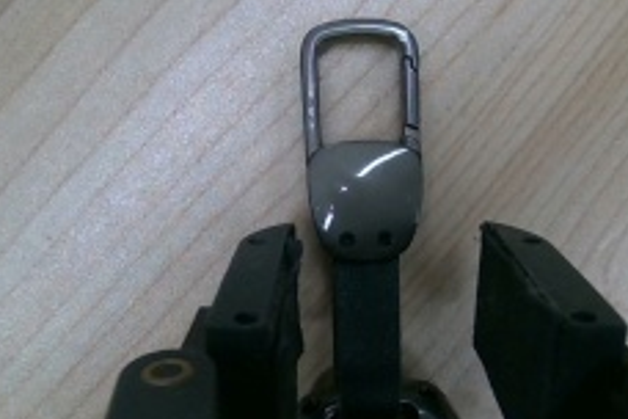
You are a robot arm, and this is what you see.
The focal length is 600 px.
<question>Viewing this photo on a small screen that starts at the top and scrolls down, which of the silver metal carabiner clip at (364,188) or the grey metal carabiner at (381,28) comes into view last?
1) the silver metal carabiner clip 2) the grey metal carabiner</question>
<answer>1</answer>
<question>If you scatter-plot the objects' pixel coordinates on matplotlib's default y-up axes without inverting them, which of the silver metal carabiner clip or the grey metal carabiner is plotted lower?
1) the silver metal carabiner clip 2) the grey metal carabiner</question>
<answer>2</answer>
